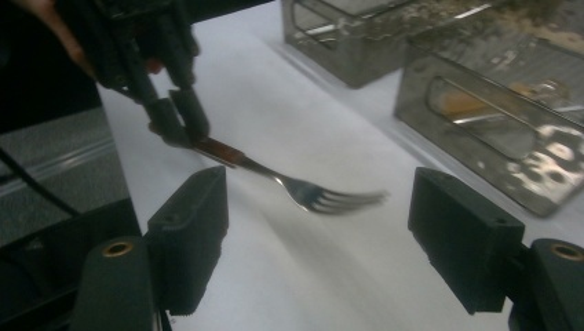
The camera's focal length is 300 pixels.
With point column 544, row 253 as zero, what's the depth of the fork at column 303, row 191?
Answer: 5.1 inches
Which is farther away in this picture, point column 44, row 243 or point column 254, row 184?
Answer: point column 44, row 243
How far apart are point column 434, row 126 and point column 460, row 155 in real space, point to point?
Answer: 1.2 inches
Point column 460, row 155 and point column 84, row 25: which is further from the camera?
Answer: point column 460, row 155
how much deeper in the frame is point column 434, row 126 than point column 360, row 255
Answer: 2.0 inches
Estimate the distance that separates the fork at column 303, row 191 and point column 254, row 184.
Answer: 2.6 inches
